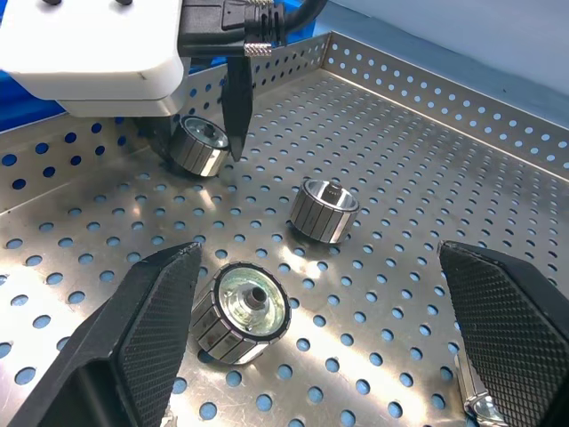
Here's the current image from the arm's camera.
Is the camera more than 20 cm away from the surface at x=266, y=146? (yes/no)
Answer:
yes
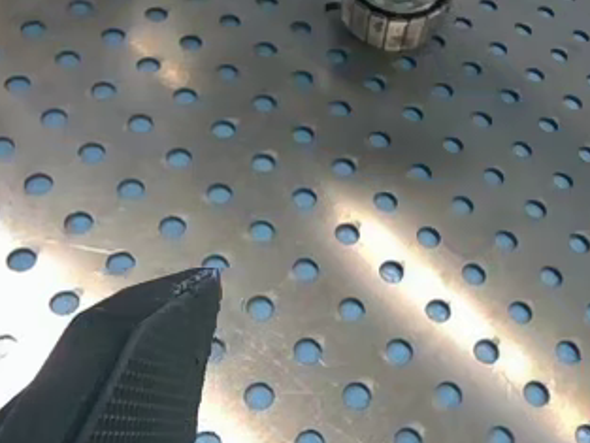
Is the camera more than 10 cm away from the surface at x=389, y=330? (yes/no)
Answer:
yes
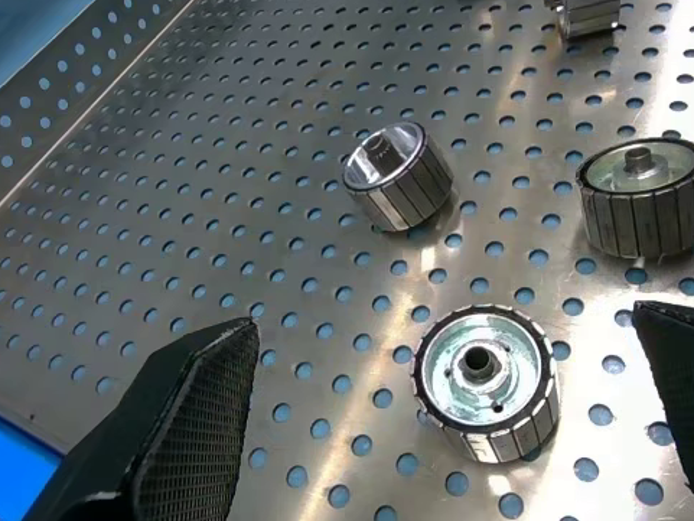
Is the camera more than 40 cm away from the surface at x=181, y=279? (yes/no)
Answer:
no
